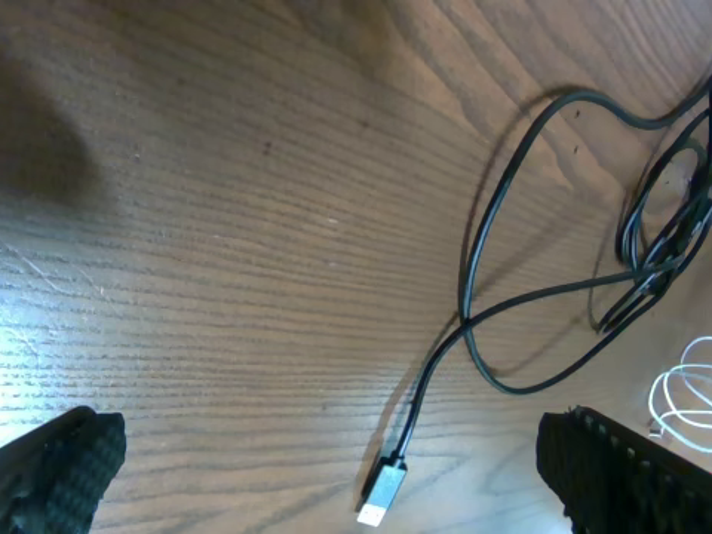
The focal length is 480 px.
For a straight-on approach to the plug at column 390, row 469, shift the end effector 3.1 cm right and 13.2 cm down.
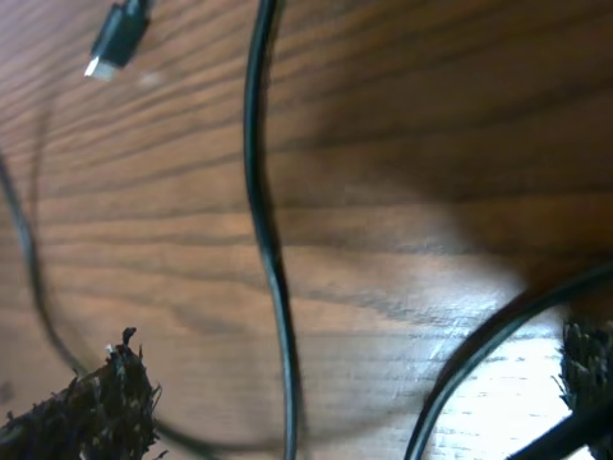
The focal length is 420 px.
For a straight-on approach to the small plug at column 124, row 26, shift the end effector 7.7 cm left and 7.6 cm up.
